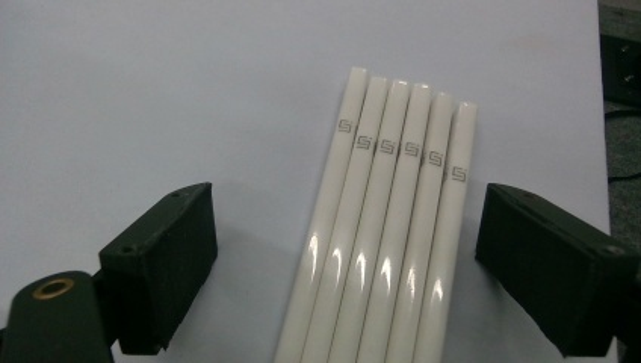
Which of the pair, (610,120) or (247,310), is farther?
(610,120)

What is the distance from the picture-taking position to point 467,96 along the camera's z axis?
129 mm

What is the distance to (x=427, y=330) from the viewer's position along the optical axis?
8.7cm

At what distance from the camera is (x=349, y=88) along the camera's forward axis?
0.123m

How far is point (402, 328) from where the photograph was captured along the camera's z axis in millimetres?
87

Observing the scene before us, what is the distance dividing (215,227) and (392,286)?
0.054 meters

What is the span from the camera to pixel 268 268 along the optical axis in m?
0.098

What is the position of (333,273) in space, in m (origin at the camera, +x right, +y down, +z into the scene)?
(0.004, 0.026, 0.093)

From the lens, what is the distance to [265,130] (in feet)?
0.396

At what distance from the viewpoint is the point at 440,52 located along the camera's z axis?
0.140 meters

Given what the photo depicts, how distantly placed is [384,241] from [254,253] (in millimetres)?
39

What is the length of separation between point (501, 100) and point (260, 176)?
0.097 meters

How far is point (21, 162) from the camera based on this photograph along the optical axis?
0.376 feet

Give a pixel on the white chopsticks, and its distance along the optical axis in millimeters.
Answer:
[389,227], 99 millimeters

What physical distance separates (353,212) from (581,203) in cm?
7.7

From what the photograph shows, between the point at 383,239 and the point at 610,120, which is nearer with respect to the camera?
the point at 383,239

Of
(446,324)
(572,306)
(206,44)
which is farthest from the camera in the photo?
(206,44)

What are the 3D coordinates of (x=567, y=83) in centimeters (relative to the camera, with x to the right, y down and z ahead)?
(10.1, -4.0, 13.2)
